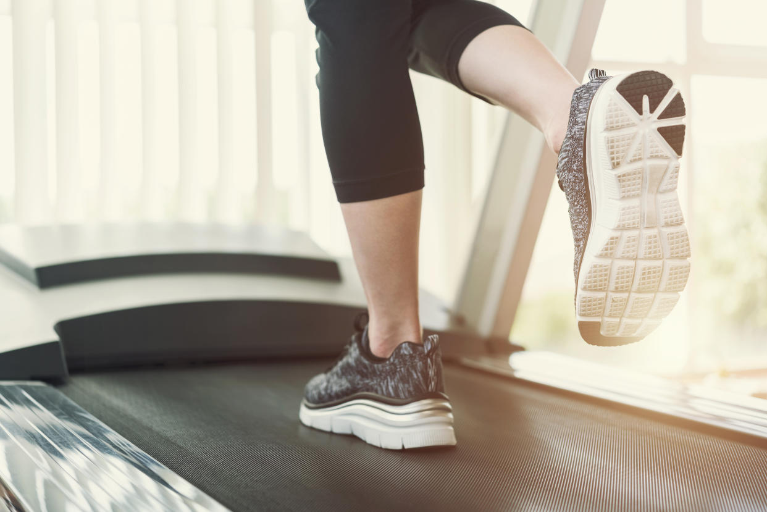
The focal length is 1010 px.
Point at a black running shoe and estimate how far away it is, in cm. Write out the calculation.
Position in the image: (626, 202)
Endpoints: (624, 343), (626, 76)
Size in the image = √((626 − 624)² + (343 − 76)²) = 267 px
Actual size ≈ 25.5 cm
Distance from the camera = focal length × actual size / size in the image = 1010 × 25.5 / 267 = 96.5 cm
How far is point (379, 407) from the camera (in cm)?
114.5
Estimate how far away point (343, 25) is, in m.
1.038
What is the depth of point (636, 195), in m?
0.963
